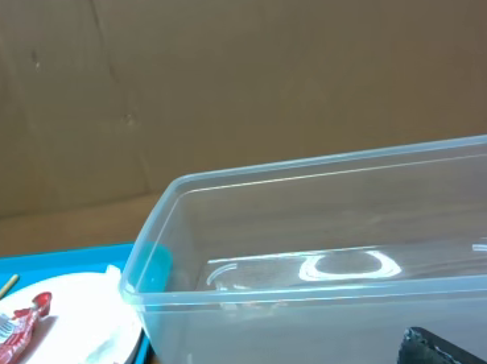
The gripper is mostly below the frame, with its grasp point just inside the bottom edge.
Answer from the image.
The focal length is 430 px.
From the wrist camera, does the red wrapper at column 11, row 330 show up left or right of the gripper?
left

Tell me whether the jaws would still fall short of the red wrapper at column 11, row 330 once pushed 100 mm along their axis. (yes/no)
Yes.

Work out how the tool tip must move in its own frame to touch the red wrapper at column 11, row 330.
163 mm to the left, 203 mm down and 226 mm forward.

